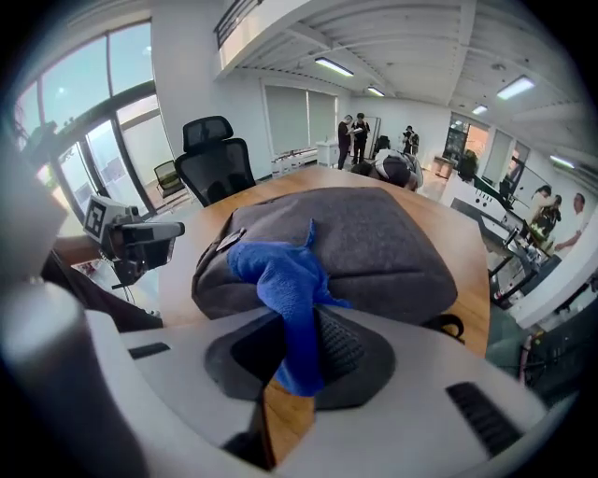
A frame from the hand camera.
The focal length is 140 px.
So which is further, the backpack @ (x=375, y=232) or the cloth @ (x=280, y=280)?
The backpack.
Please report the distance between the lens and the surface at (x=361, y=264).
0.14 m.
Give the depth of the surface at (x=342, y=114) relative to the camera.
4.54 m.
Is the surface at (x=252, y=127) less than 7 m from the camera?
Yes.
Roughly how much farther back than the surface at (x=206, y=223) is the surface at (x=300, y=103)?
2.93 m.
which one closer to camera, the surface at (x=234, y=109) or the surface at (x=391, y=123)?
The surface at (x=234, y=109).
